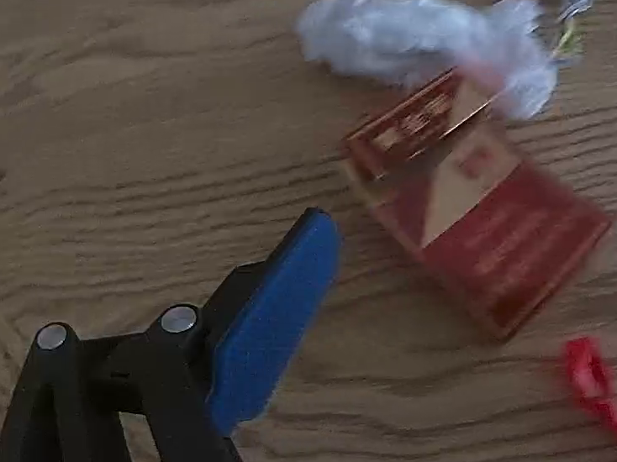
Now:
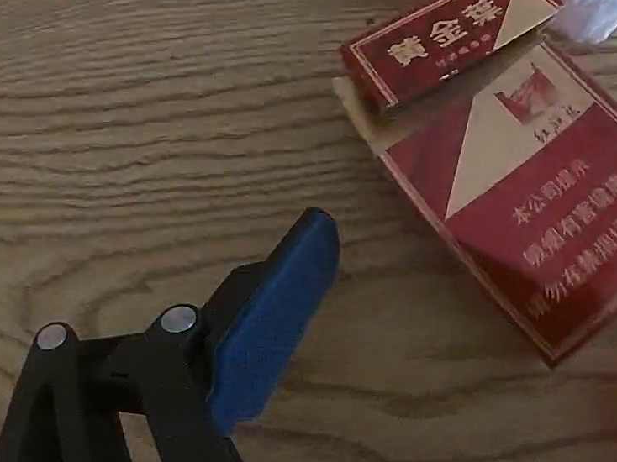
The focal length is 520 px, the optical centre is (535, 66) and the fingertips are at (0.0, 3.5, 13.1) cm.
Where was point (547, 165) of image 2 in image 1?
[489, 208]
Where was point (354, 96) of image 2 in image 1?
[355, 172]
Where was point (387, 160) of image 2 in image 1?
[379, 214]
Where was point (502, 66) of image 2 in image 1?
[453, 144]
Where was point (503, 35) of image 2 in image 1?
[453, 122]
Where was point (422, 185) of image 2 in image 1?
[404, 229]
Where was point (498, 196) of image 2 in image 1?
[456, 231]
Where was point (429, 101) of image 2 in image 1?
[407, 171]
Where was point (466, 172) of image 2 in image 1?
[433, 217]
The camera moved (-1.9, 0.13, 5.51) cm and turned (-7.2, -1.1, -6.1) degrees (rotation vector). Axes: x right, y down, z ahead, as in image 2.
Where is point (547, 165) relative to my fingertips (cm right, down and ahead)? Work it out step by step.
Same point in image 1: (489, 208)
Lens distortion: small
With the camera's turn undone = (489, 208) rotated by (7.2, 1.1, 6.1) degrees = (489, 135)
Shift in x = 489 - 547 = -58 px
Pixels from centre = 489 - 535 = -46 px
Depth = (focal length · move right - pixels from centre · move ahead) / shift = (520 · (-1.9) - (-46) · 5.51) / (-58) = (-988 - (-253.46)) / (-58) = -734.54 / (-58) = 12.7 cm
Right of the camera = (x - centre x) · depth / focal length = (547 - 535) · 12.7 / 520 = 0.3 cm
Down from the camera = (y - centre y) · depth / focal length = (165 - 66) · 12.7 / 520 = 2.4 cm
From the fingertips = (right, down, depth) - fingertips = (0.3, 2.4, 12.7) - (0.0, 3.5, 13.1) = (0.3, -1.1, -0.4) cm
Between the fingers? maybe
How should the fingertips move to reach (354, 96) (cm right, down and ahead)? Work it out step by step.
Same point in image 1: (355, 172)
Lens distortion: too large to triangulate
Depth by eye ≈ 12.5 cm
Right of the camera ≈ -4.6 cm
Down from the camera ≈ 0.7 cm
From the fingertips = (right, down, depth) - fingertips = (-4.6, 0.7, 12.5) - (0.0, 3.5, 13.1) = (-4.6, -2.8, -0.6) cm
Between the fingers? no
